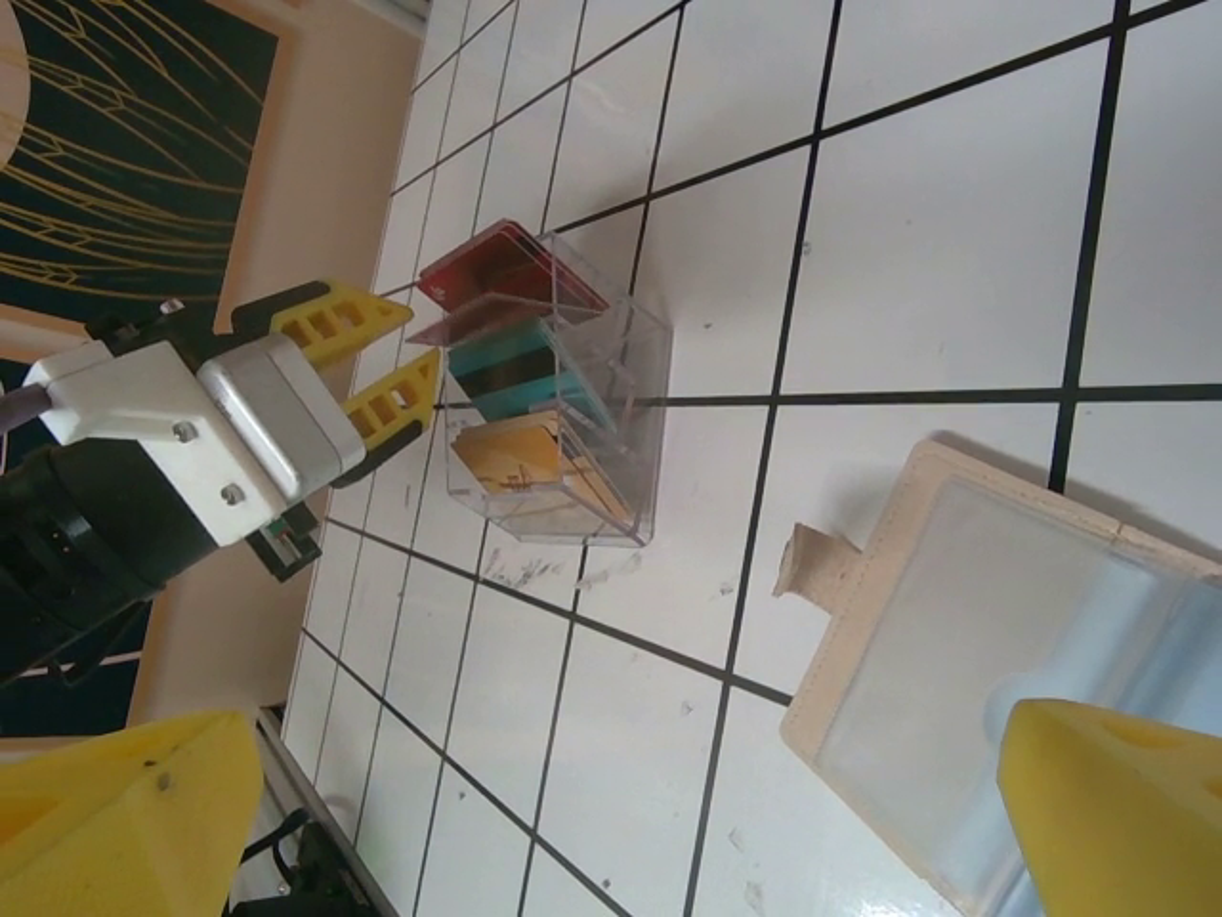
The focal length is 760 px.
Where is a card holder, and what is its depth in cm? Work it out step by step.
Location: (993, 669)
Edges: (922, 875), (1109, 499)
Apparent size = √((1109 − 922)² + (875 − 499)²) = 420 px
Real size ≈ 10.6 cm
Distance from the camera = focal length × real size / apparent size = 760 × 10.6 / 420 = 19.2 cm
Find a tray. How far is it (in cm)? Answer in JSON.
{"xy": [621, 411], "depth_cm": 32.2}
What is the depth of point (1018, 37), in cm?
21.9
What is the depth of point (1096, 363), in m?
0.19
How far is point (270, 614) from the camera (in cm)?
70.5
